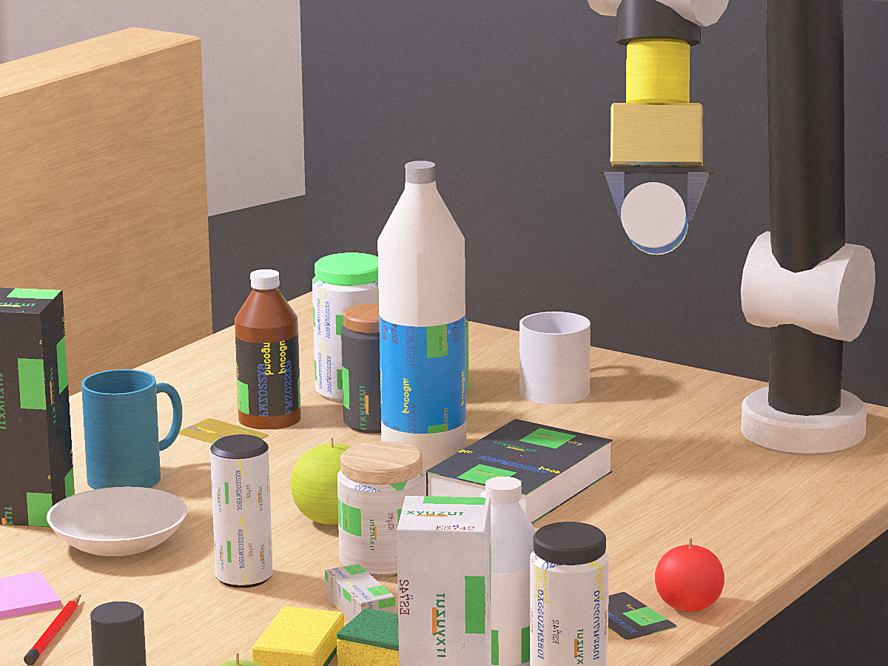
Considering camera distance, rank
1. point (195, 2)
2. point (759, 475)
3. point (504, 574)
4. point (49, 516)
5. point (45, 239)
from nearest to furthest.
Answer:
point (504, 574) < point (49, 516) < point (759, 475) < point (45, 239) < point (195, 2)

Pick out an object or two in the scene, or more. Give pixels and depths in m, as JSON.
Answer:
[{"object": "jar", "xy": [569, 596], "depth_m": 2.170}, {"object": "card", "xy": [216, 431], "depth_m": 2.815}]

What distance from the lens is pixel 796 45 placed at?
2593mm

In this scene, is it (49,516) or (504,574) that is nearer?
(504,574)

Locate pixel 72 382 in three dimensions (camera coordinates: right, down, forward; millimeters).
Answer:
(-543, 73, 3865)

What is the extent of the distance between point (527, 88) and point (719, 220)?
0.278 metres

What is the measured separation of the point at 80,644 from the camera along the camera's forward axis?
2.326 meters

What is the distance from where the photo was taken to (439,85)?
3.085m

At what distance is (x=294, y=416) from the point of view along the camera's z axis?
283.2cm

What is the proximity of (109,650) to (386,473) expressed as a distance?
356 mm

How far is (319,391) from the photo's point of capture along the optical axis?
2.906 metres

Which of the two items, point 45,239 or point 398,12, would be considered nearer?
point 398,12

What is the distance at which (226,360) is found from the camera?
3.030 meters

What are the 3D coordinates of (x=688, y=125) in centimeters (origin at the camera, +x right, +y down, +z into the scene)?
(21.9, -18.6, 237.4)

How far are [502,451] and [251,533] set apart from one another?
0.342m

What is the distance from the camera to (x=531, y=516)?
2569mm

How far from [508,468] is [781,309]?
1.101ft

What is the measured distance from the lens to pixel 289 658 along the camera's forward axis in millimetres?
2245
